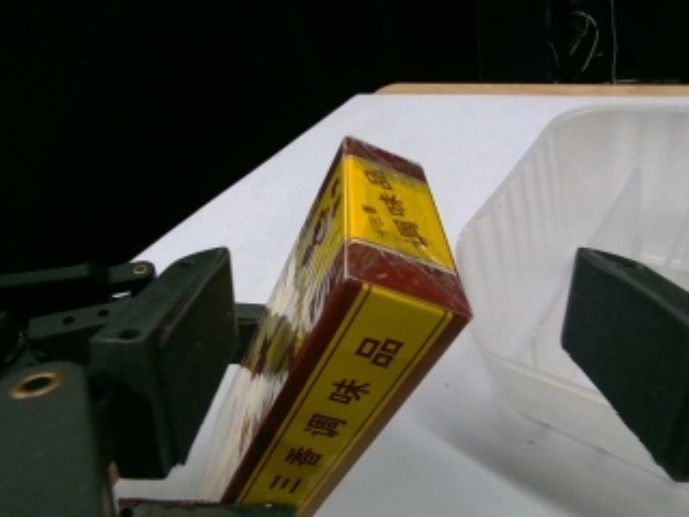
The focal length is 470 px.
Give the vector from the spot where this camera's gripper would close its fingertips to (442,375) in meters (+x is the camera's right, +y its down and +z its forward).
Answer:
(0.041, 0.057, 0.140)

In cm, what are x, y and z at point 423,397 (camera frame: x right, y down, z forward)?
(4.2, 7.3, 24.5)

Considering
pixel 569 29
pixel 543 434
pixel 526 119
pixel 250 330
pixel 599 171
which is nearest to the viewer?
pixel 250 330

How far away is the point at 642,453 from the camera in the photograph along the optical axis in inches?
6.90

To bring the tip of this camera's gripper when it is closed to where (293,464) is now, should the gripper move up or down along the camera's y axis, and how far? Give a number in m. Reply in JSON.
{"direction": "down", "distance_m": 0.037}

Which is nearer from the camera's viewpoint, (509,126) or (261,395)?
(261,395)

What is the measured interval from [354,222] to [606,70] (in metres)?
2.042

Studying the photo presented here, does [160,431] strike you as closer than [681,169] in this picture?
Yes

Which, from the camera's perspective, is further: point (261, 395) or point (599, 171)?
point (599, 171)

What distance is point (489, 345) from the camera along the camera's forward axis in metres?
0.224

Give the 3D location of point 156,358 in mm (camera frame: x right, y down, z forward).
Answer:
(-27, 14, 67)

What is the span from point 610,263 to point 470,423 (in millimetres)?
158

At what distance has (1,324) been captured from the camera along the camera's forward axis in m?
0.140

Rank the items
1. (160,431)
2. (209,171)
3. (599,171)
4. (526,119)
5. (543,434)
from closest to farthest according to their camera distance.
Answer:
(160,431) < (543,434) < (599,171) < (526,119) < (209,171)

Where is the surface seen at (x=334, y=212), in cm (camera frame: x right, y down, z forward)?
(-0.2, -0.9, 9.5)

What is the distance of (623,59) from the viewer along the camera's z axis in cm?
169.3

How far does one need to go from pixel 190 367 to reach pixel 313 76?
1294 millimetres

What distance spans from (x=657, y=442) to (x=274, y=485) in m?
0.076

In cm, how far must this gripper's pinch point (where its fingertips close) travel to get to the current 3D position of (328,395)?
3.5

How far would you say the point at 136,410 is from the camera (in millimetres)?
67

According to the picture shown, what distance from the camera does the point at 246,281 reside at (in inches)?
14.87

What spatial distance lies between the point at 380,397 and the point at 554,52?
72.21 inches

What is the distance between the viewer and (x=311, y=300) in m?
0.087

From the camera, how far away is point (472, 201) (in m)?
0.365

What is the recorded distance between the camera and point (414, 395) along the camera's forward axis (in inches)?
9.78

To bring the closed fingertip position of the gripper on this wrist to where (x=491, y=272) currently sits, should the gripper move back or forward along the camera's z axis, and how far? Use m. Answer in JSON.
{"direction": "forward", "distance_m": 0.103}

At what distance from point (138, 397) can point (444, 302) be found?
48mm
